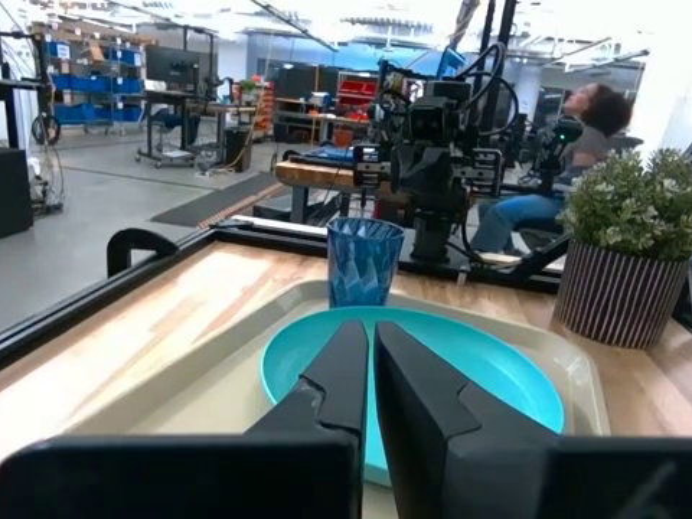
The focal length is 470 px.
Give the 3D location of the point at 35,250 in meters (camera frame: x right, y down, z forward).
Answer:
(-1.784, -0.055, 2.625)

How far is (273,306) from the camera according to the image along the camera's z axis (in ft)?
1.73

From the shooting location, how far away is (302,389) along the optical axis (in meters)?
0.07

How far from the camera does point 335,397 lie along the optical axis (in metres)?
0.07

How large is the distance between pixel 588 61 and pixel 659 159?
4.19m

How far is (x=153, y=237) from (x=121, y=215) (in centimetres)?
311.0

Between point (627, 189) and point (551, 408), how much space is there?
0.30 meters

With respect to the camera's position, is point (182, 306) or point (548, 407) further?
point (182, 306)

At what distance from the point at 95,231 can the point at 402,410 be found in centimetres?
340.8

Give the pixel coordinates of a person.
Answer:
[588, 123]

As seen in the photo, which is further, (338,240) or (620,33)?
(620,33)

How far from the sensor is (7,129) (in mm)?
3307

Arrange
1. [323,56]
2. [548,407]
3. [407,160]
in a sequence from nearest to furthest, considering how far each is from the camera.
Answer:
[548,407], [407,160], [323,56]

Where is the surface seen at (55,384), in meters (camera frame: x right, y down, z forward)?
(-0.243, 0.104, 0.381)

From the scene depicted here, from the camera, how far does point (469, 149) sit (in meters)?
0.60

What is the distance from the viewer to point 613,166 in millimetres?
560

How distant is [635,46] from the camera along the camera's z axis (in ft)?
12.66

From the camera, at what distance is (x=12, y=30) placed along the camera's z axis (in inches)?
129.38
